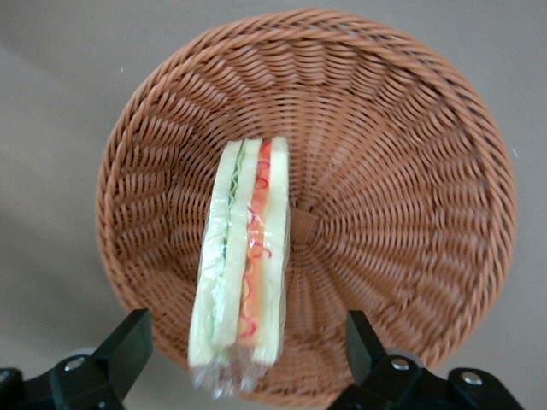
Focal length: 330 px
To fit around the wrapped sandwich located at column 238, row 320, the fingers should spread 50 millimetres.
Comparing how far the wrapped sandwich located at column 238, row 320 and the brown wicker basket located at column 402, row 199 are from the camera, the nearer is the wrapped sandwich.
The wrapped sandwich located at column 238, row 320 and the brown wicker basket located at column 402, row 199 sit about 161 millimetres from each other.
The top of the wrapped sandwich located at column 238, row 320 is 132 millimetres above the tabletop.
